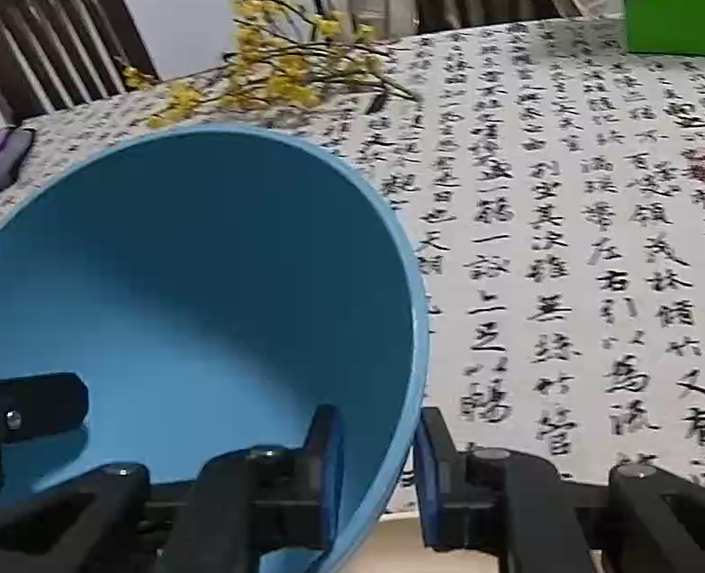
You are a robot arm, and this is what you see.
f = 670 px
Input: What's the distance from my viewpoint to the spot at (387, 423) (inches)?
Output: 6.1in, roughly.
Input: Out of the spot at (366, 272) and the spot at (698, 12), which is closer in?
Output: the spot at (366, 272)
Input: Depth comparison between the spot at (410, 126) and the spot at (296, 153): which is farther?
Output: That would be the spot at (410, 126).
